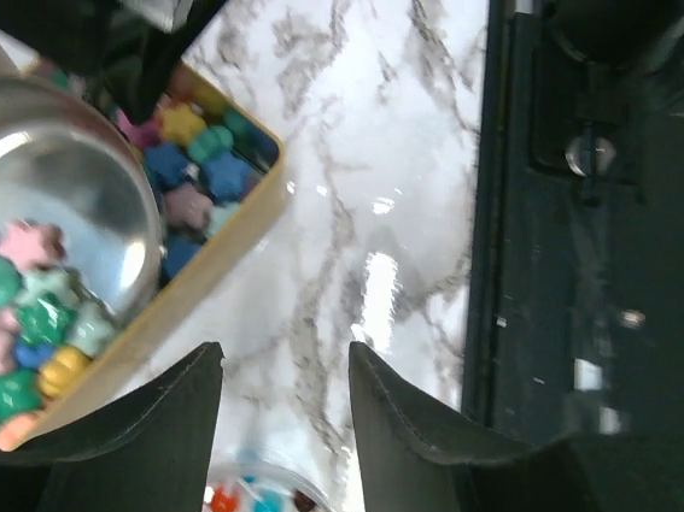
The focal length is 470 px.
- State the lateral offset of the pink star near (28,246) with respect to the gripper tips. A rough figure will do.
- Left 11 cm.
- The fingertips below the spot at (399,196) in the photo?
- Yes.
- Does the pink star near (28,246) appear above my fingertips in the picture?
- Yes.
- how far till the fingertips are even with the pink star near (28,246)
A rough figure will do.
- 7 cm.
